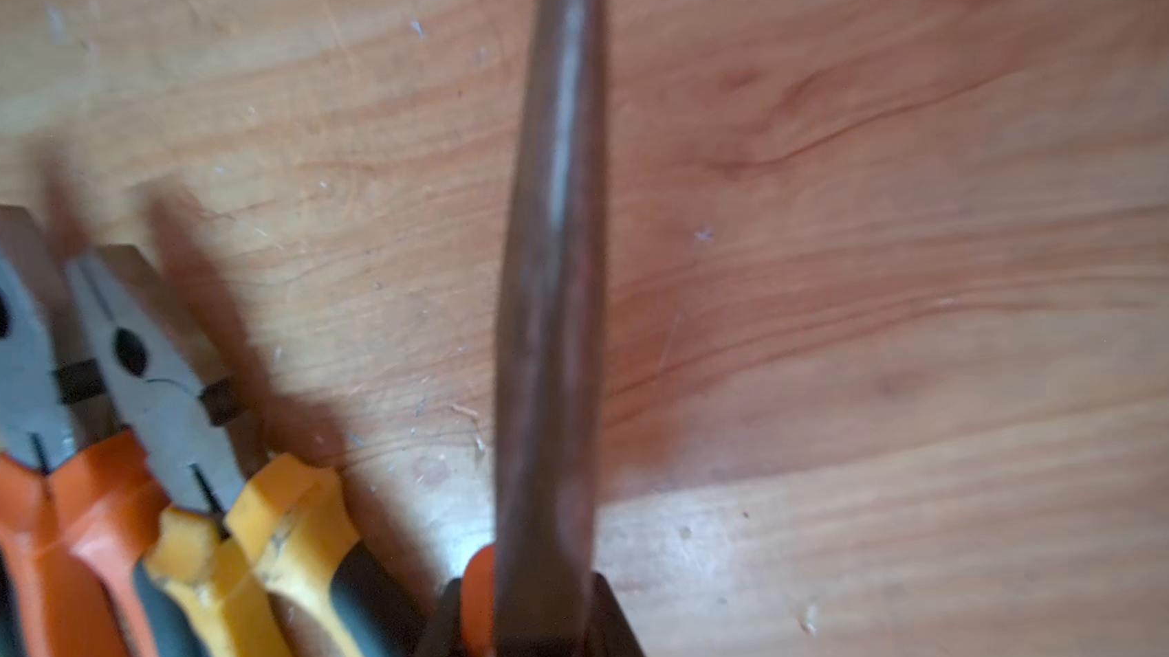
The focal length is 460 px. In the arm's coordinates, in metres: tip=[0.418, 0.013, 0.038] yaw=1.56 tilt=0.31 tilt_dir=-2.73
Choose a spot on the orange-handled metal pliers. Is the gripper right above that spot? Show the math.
Orange-handled metal pliers: at (73, 541)
Going straight down, the gripper lands at: (541, 535)
Error right in the image ≈ -0.114 m
Error up in the image ≈ 0.000 m
Image right, in the arm's axes = (cos(yaw), sin(yaw)) = (cos(1.56), sin(1.56)) = (0.011, 1.000)
Image up, in the arm's axes = (-sin(yaw), cos(yaw)) = (-1.000, 0.011)
Move = error right × image right + error up × image up = -0.114 × (0.011, 1.000) + 0.000 × (-1.000, 0.011) = (-0.001, -0.114) m
New position = tip + move = (0.418, 0.013) + (-0.001, -0.114) = (0.417, -0.101) m
Length of the move = √((-0.001)² + (-0.114)²) = 0.114 m
Lined up (within 0.02 m)? 0.114 ≥ 0.02, so no
